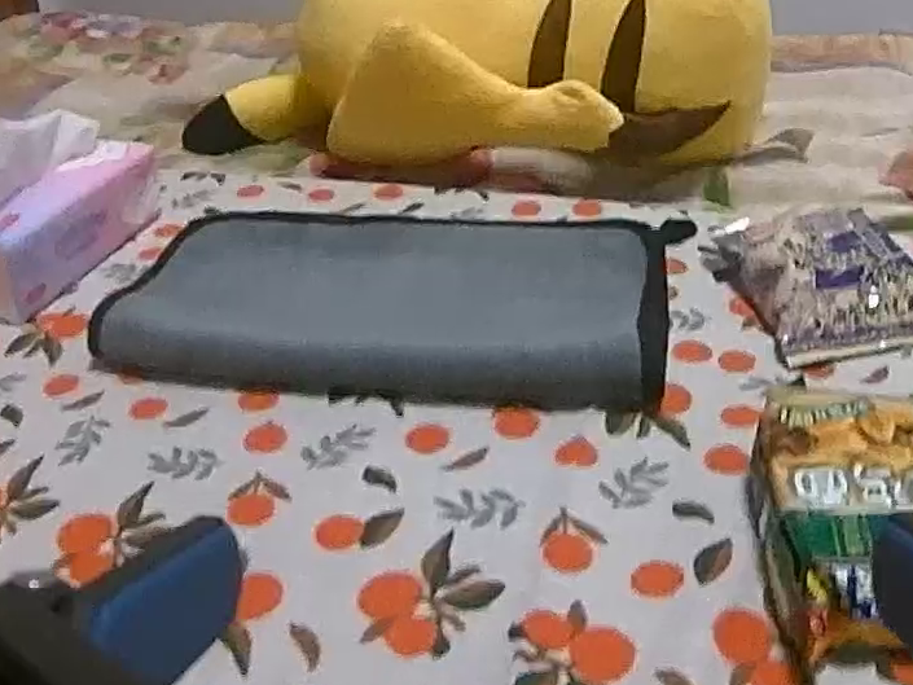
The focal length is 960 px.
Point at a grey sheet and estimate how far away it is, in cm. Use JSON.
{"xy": [323, 304], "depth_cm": 50.7}
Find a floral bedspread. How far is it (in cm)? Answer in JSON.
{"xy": [474, 596], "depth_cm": 35.4}
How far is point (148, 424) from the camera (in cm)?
43.5
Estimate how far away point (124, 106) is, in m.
0.884
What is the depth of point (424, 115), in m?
0.674
